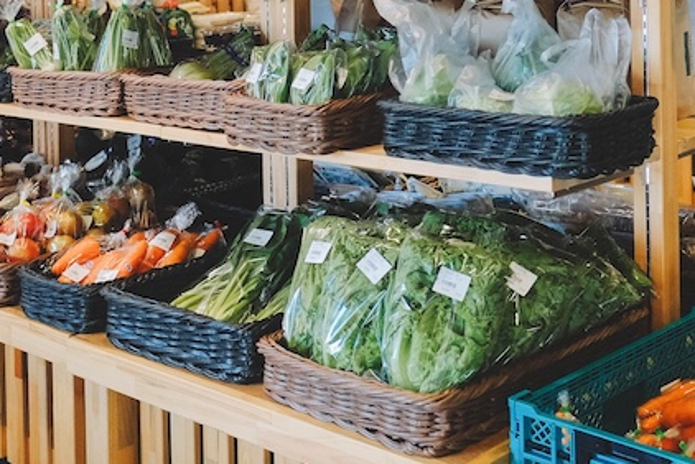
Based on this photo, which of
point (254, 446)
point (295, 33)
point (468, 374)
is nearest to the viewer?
point (468, 374)

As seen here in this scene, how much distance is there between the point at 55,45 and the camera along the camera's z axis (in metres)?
3.29

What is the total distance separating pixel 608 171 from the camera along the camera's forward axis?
2216mm

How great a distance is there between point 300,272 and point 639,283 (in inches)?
28.0

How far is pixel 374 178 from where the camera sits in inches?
135

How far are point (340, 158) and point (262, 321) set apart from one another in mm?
396

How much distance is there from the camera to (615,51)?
2362 mm

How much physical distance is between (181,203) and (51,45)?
2.05ft

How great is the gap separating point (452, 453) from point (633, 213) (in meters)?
0.86

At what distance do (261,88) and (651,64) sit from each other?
0.86 metres

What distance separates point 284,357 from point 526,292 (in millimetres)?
498

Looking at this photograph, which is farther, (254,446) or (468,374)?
(254,446)

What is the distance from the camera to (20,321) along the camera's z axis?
9.79 feet

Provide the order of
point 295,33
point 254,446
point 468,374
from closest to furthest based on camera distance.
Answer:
point 468,374, point 254,446, point 295,33

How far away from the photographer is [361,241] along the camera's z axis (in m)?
2.41

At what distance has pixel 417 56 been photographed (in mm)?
2467

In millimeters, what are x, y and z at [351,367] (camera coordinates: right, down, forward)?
(7, 257, 2271)

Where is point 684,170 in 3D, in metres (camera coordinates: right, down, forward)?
(1.59, -0.30, 5.55)

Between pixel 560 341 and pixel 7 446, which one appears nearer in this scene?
pixel 560 341

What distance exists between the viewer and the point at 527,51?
2.35 m

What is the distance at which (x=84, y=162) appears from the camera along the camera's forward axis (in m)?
3.81

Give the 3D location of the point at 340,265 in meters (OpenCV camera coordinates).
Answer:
(-0.02, 0.07, 2.38)

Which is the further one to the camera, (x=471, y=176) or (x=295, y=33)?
(x=295, y=33)
